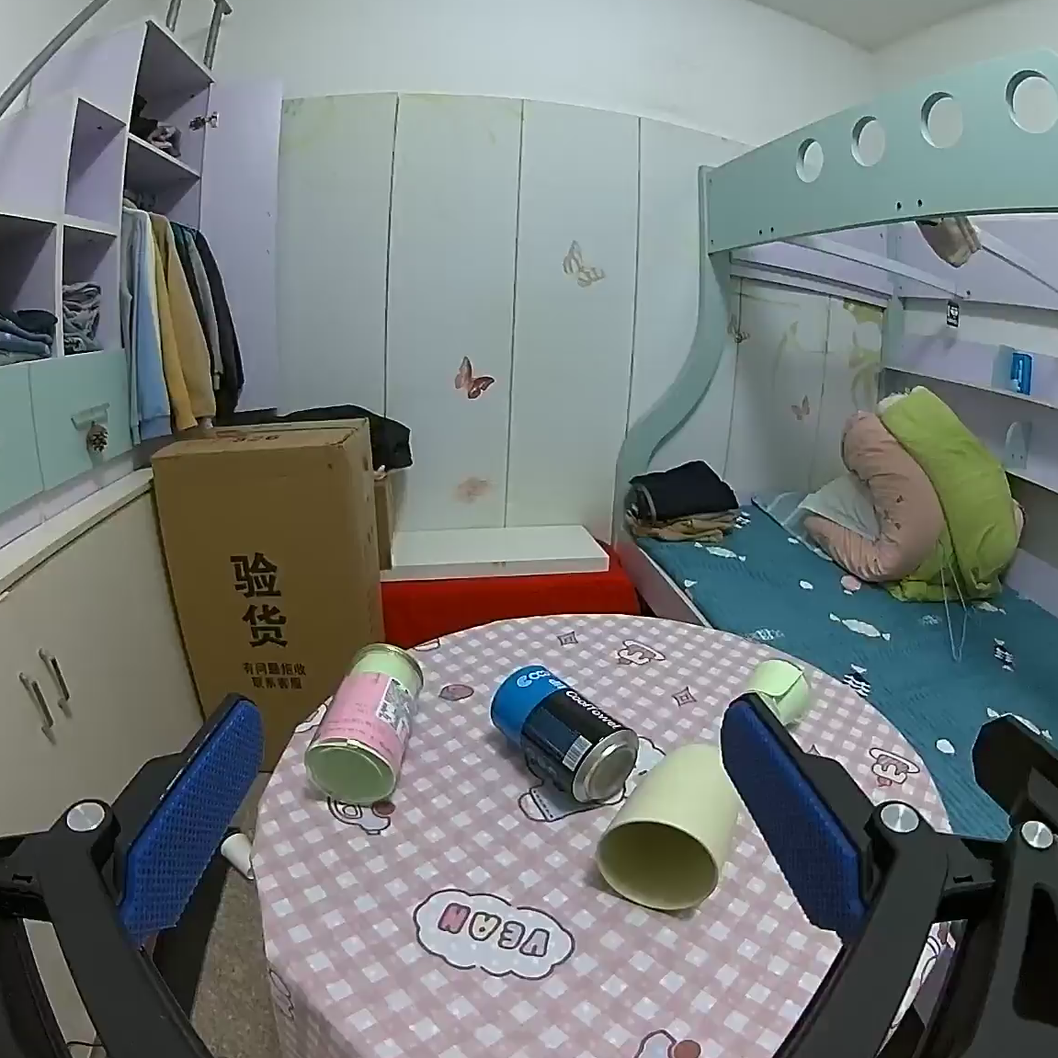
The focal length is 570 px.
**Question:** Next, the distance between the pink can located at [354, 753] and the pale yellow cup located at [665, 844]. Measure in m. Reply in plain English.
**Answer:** About 0.223 meters, straight-line.

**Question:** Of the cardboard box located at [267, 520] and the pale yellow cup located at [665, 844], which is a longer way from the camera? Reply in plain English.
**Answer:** That would be the cardboard box.

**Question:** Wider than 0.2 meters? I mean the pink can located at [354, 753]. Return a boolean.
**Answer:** False

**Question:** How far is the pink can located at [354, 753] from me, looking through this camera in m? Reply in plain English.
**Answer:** About 0.370 meters from the camera.

